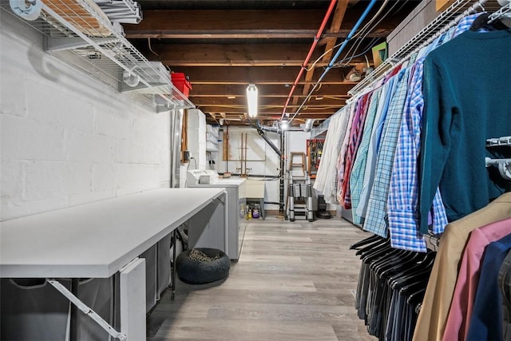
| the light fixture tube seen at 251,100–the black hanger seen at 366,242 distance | 1.78 m |
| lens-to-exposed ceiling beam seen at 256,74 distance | 2.97 m |
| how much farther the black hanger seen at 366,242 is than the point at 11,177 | 0.36 m |
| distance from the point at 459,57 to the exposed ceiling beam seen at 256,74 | 2.04 m |
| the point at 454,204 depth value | 1.14 m |
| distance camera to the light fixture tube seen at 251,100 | 2.91 m |
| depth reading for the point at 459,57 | 1.17 m |
